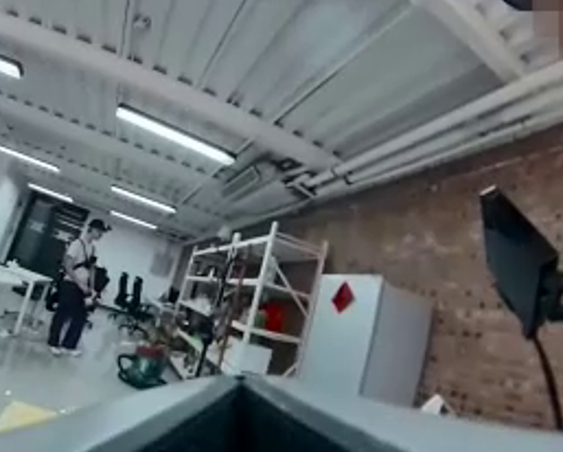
[request] Next, the distance between the surface at [1, 194] and the surface at [408, 260].
[reply] 18.7 feet
[request] Along the viewing direction, how far away is the surface at [408, 260]?
[reply] 7.8 feet
[request] How far into the scene is the surface at [1, 402], counting from the camera?
[reply] 5.3 feet
[request] Depth to the surface at [185, 260], please.
[reply] 18.5 feet
[request] what is distance of the surface at [16, 66] to the camera
[reply] 6.9 feet
[request] Who's closer to the camera, the surface at [362, 143] or the surface at [1, 194]?
[reply] the surface at [362, 143]
